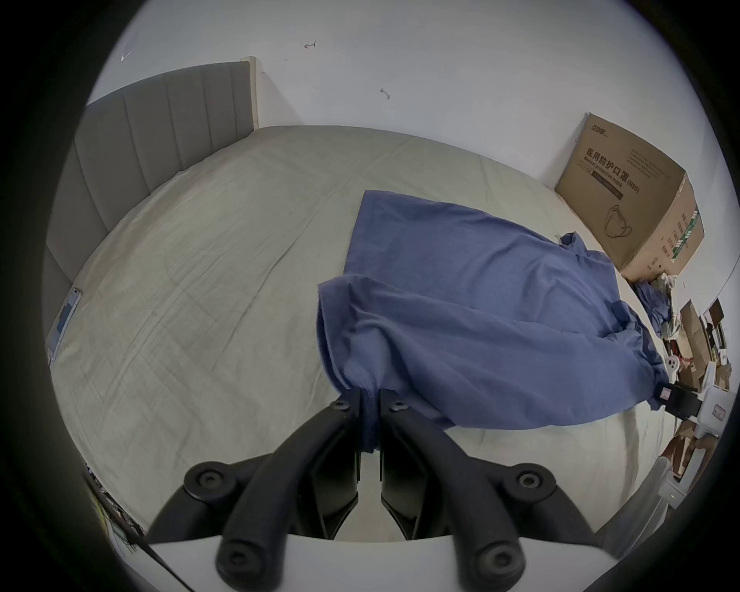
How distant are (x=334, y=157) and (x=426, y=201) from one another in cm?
29.0

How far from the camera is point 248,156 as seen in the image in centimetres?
45.7

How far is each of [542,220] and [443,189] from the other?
291mm

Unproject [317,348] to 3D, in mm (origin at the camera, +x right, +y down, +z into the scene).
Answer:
(-45, 44, 180)

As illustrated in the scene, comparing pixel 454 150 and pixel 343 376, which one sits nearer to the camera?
pixel 343 376

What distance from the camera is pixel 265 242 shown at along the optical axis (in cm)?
25.1

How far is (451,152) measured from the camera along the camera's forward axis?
2.132 feet

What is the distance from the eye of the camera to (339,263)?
0.794 ft

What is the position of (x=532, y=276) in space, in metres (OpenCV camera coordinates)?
(0.237, -0.029, 0.264)

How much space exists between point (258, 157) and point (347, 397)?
2.019ft

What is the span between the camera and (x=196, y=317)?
178 millimetres

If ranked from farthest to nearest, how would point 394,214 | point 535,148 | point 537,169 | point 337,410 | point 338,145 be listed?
1. point 537,169
2. point 535,148
3. point 338,145
4. point 394,214
5. point 337,410

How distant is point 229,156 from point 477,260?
0.69 m

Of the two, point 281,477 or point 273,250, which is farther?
point 273,250

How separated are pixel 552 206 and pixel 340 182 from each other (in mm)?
718

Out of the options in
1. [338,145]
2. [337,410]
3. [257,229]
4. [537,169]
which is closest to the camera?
[337,410]

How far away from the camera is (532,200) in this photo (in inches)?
19.89

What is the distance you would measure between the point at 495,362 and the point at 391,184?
351 mm

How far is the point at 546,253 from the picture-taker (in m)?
0.31

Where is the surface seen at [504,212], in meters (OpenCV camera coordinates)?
(0.293, -0.185, 0.396)

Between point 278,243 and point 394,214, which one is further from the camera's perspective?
point 394,214

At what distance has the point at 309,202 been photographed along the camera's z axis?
1.035ft

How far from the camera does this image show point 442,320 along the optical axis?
0.19 meters
